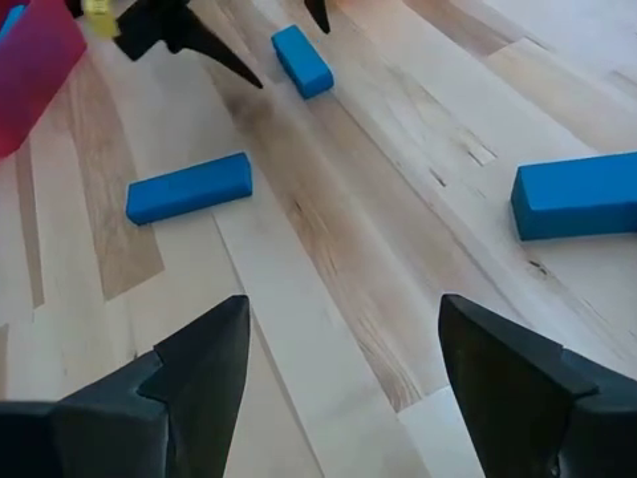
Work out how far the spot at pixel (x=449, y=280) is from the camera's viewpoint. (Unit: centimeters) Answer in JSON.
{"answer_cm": 23.4}
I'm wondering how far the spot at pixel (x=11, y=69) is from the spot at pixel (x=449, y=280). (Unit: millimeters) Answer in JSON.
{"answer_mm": 413}
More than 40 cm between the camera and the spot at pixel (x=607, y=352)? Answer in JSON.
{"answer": false}
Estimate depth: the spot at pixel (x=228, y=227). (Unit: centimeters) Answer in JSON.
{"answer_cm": 28.7}
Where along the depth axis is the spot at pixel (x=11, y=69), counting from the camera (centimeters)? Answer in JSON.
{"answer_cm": 37.4}
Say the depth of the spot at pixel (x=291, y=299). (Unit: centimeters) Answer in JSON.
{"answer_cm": 24.9}
